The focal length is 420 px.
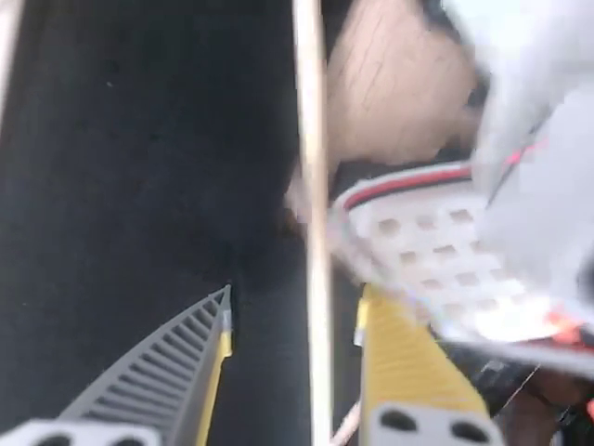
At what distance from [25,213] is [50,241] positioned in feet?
0.04

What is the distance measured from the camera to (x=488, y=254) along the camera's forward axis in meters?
0.10

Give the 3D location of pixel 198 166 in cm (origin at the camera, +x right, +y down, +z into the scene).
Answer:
(-2.5, -1.4, 11.9)

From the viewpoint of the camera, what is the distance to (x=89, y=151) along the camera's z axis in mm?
118

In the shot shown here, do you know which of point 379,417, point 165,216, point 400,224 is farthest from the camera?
point 165,216

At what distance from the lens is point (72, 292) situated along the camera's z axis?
0.14 metres

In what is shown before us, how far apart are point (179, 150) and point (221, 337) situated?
52 mm

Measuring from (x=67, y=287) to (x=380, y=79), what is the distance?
0.390ft

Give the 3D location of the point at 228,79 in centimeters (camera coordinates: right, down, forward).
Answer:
(-1.5, -3.5, 10.6)

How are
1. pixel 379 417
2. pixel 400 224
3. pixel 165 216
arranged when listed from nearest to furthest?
pixel 379 417 < pixel 400 224 < pixel 165 216

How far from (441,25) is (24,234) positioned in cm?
13.1

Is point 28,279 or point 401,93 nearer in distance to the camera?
point 401,93

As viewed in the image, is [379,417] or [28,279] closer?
[379,417]

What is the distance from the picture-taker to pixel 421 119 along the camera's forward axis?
0.342 ft

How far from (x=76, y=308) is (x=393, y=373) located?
0.11 meters

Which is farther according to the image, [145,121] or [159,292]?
[159,292]

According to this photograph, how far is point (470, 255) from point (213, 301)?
6.6 cm

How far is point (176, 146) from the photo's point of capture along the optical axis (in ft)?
0.38

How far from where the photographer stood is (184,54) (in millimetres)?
104

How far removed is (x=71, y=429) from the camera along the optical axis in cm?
6.9

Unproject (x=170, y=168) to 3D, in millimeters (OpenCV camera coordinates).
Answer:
(-33, -14, 119)

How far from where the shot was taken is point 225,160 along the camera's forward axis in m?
0.12

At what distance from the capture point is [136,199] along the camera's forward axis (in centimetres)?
12.5
